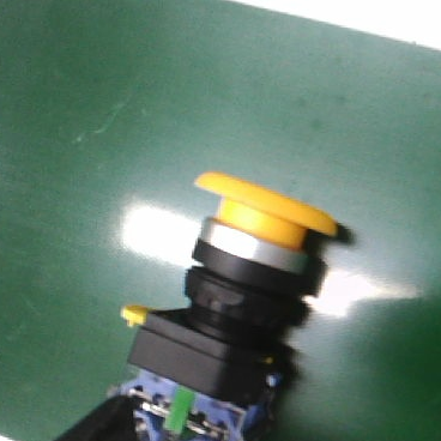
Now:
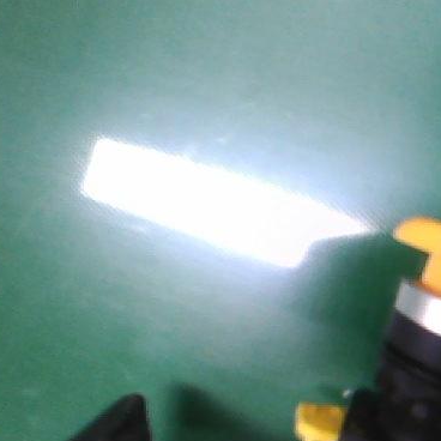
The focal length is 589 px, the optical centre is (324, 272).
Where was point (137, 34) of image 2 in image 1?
[224, 119]
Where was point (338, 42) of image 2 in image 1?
[372, 122]
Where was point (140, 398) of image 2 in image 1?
on the gripper
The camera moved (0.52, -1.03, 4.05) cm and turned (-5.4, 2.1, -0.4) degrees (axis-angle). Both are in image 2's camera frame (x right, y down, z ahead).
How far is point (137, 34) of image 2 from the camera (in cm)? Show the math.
In image 1: (224, 119)
Lens distortion: small
With the camera's turn undone = (224, 119) rotated by (5.4, -2.1, 0.4) degrees = (200, 56)
Disparity in x = 200 − 137 = 63 px
Pixels from centre = 200 − 324 = -124 px
Depth = (focal length × move right − pixels from centre × move ahead) ÷ disparity = (589 × 0.52 − (-124) × 4.05) ÷ 63 = (306.28 − (-502.2)) ÷ 63 = 808.48 ÷ 63 = 12.8 cm
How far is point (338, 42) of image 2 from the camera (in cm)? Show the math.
In image 1: (372, 122)
Lens distortion: small
With the camera's turn undone = (372, 122) rotated by (5.4, -2.1, 0.4) degrees = (353, 62)
Disparity in y = 62 − 42 = 20 px
Pixels from centre = 62 − 272 = -210 px
Depth = (focal length × move down − pixels from centre × move ahead) ÷ disparity = (589 × (-1.03) − (-210) × 4.05) ÷ 20 = (-606.67 − (-850.5)) ÷ 20 = 243.83 ÷ 20 = 12.2 cm
